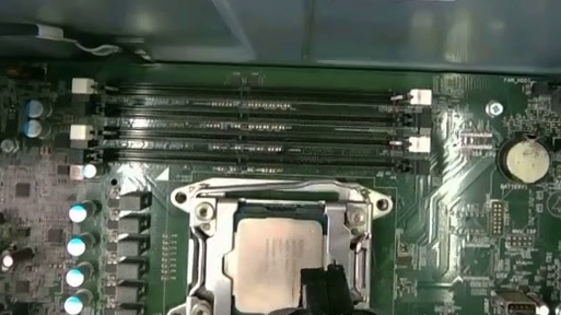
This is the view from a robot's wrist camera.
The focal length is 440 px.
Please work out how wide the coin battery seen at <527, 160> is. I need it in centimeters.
I'd put it at 2.3 centimeters.
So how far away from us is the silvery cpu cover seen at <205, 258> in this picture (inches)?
Around 7.8 inches.
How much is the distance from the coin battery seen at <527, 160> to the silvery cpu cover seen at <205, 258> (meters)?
Estimated: 0.155 meters.
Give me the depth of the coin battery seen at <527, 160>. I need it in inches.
That's 7.8 inches.
